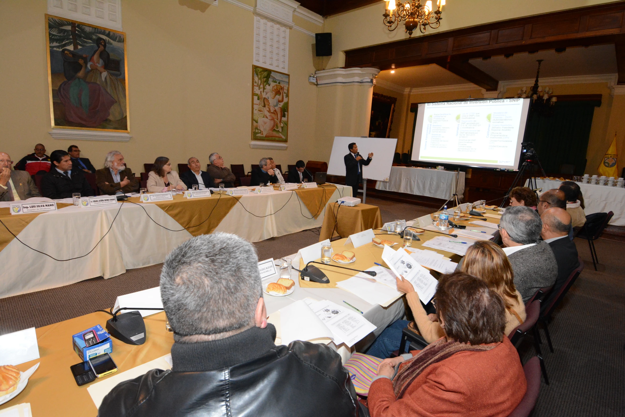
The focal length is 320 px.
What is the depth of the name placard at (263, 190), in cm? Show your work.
Edge pixels: (253, 190), (274, 189)
True size ≈ 28.1 cm
Apparent size = √((274 - 253)² + (190 - 189)²) = 21 px
Depth = focal length × true size / apparent size = 320 × 28.1 / 21 = 428.2 cm
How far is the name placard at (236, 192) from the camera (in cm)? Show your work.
Edge pixels: (227, 192), (249, 191)
True size ≈ 28.1 cm
Apparent size = √((249 - 227)² + (192 - 191)²) = 22 px
Depth = focal length × true size / apparent size = 320 × 28.1 / 22 = 408.7 cm
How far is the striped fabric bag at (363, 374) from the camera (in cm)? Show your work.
Edge pixels: (372, 355), (357, 394)
True size ≈ 16.8 cm
Apparent size = √((372 - 357)² + (394 - 355)²) = 42 px
Depth = focal length × true size / apparent size = 320 × 16.8 / 42 = 128.0 cm
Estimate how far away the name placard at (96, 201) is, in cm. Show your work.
Edge pixels: (79, 202), (116, 199)
True size ≈ 35.1 cm
Apparent size = √((116 - 79)² + (202 - 199)²) = 37 px
Depth = focal length × true size / apparent size = 320 × 35.1 / 37 = 303.6 cm
